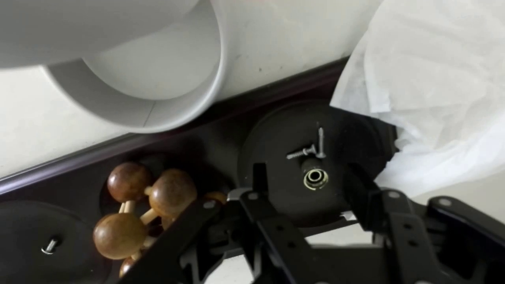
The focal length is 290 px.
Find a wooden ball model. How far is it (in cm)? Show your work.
Pixel: (130, 178)
Edges: (117, 200), (139, 163)
Apparent span = sqrt((139 - 117)^2 + (200 - 163)^2) = 43 px
Physical span ≈ 2.3 cm
Depth = focal length * physical span / apparent span = 290 * 2.3 / 43 = 15.5 cm
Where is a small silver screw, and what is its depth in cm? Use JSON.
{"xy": [320, 155], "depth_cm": 17.7}
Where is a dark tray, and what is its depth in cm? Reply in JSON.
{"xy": [199, 147], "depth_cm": 17.2}
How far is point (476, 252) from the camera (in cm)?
10.2
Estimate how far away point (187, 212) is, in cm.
11.3
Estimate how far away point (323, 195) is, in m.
0.191
